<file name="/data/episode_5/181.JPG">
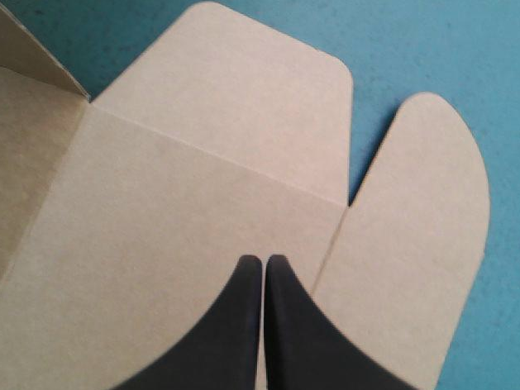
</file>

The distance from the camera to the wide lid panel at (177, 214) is 27.5 cm.
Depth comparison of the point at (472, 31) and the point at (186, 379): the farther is the point at (472, 31).
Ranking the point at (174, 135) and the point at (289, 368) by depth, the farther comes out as the point at (174, 135).
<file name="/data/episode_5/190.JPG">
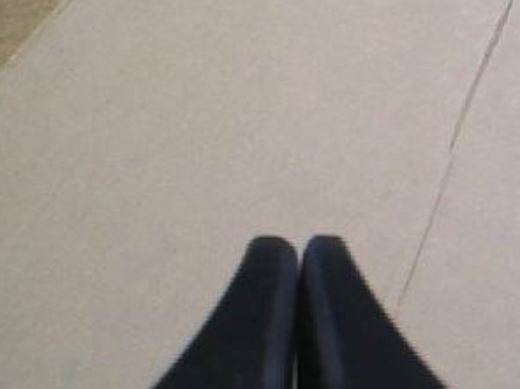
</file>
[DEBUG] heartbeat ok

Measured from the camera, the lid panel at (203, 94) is 38.2 cm away.
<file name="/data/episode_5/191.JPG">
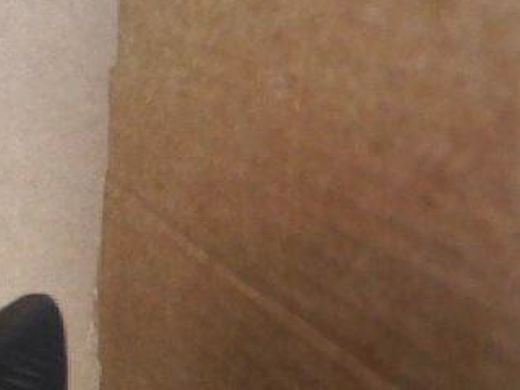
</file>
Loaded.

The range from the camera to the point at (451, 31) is 8.0 cm.
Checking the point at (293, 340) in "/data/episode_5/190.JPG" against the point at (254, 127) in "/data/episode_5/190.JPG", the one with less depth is the point at (293, 340) in "/data/episode_5/190.JPG".
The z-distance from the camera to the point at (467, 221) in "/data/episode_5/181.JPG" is 29.3 cm.
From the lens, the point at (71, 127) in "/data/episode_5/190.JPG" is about 36.9 cm away.
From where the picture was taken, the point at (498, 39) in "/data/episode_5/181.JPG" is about 30.1 cm away.
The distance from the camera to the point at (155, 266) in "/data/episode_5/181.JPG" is 27.2 cm.
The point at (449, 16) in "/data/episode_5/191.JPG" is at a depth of 8.0 cm.
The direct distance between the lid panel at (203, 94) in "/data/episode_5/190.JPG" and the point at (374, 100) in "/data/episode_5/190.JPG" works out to 7.6 cm.
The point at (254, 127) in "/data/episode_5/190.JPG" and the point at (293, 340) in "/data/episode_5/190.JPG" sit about 27.8 cm from each other.
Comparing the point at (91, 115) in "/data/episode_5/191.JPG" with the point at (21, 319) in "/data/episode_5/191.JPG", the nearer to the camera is the point at (21, 319) in "/data/episode_5/191.JPG".
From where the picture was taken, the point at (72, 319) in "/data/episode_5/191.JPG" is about 20.6 cm away.
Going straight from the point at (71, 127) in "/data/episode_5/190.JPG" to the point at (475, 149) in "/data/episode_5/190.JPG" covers 17.3 cm.
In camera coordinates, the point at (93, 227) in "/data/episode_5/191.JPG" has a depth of 19.9 cm.
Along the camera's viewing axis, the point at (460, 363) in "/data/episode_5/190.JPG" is 32.7 cm out.
